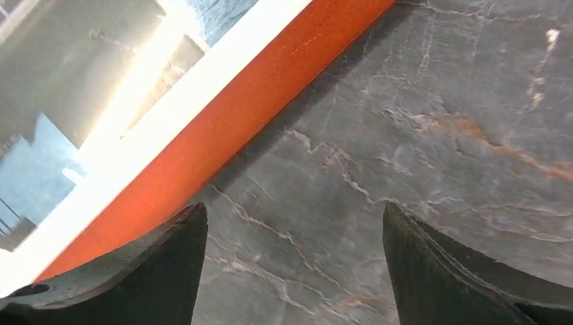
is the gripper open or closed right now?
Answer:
it's open, with a wide gap between the fingers.
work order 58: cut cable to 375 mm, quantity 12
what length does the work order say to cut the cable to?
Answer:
it says to cut the cable to 375 mm.
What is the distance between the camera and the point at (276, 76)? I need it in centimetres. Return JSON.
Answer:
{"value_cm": 15.8}
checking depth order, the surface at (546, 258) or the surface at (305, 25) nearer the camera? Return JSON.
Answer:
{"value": "surface at (305, 25)"}
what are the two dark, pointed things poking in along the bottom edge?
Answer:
the gripper's fingers
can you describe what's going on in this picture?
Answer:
a gripper with two dark fingers is over a grey, marble-look surface with pale and rusty veins. at the upper left is part of an object with a white rim and an orange side, with some light blue patches and a shiny glare inside the rim.
